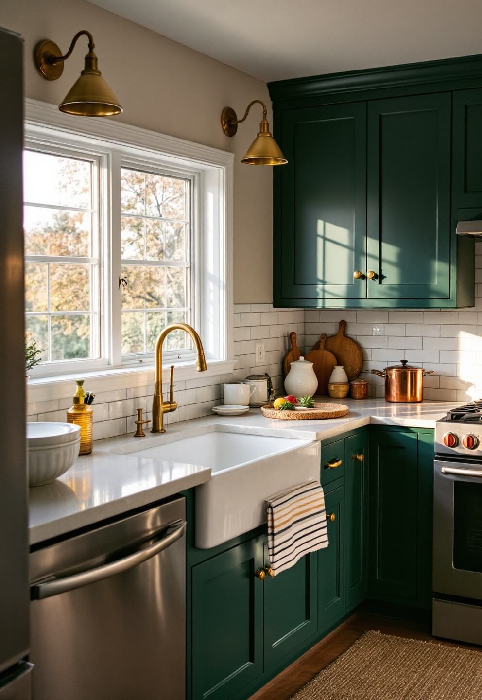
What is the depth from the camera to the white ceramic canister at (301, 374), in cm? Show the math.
Edges: (300, 356), (300, 397)
Real span parallel to the image plane ≈ 22.1 cm
Span in pixels = 397 − 356 = 41 px
Focal length ≈ 780 px
Depth = focal length × real span ÷ span in pixels = 780 × 22.1 ÷ 41 = 420.4 cm
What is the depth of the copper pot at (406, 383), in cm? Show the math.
Edges: (371, 373), (433, 373)
Real span parallel to the image plane ≈ 33.1 cm
Span in pixels = 433 − 371 = 62 px
Depth = focal length × real span ÷ span in pixels = 780 × 33.1 ÷ 62 = 416.4 cm
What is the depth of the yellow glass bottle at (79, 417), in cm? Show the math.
Edges: (79, 379), (79, 455)
Real span parallel to the image plane ≈ 27.3 cm
Span in pixels = 455 − 379 = 76 px
Depth = focal length × real span ÷ span in pixels = 780 × 27.3 ÷ 76 = 280.2 cm
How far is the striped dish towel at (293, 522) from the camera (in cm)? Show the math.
Edges: (317, 481), (271, 576)
Real span parallel to the image plane ≈ 40.5 cm
Span in pixels = √((317 − 271)² + (576 − 481)²) = 106 px
Depth = focal length × real span ÷ span in pixels = 780 × 40.5 ÷ 106 = 298.0 cm
